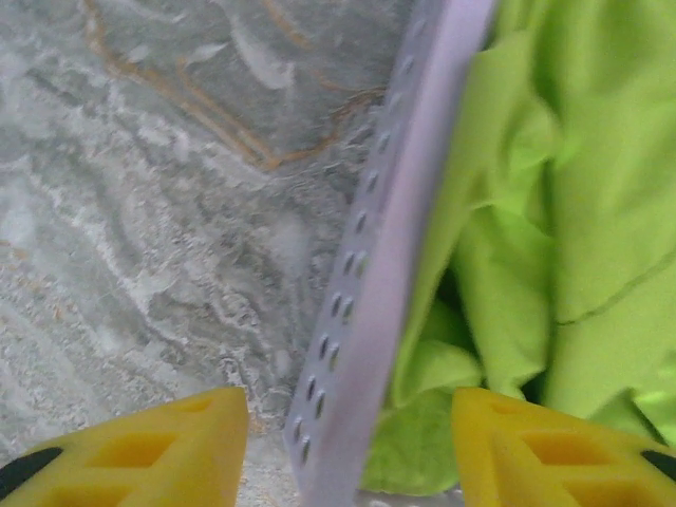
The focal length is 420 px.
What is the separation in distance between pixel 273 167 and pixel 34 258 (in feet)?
0.28

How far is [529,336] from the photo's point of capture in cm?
11.8

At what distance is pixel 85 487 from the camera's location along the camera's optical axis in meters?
0.06

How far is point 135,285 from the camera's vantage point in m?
0.14

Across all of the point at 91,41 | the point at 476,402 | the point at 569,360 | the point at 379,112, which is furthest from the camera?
the point at 379,112

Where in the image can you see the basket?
(407, 201)

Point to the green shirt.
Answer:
(570,211)

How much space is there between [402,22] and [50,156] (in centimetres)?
14.3

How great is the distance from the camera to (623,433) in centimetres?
6.8

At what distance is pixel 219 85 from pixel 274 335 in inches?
3.77

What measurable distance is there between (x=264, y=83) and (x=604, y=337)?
14.0 cm

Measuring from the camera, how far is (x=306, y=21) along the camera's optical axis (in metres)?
0.16

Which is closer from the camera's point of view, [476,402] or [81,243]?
[476,402]

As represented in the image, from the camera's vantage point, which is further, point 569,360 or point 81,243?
point 81,243

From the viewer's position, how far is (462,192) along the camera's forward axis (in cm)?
8.9

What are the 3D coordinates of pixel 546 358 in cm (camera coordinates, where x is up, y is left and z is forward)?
(-3.1, -6.0, 12.1)

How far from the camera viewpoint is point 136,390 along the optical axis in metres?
0.15

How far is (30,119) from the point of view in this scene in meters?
0.13

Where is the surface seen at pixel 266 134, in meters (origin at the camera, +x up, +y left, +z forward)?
(0.045, 0.029, 0.157)
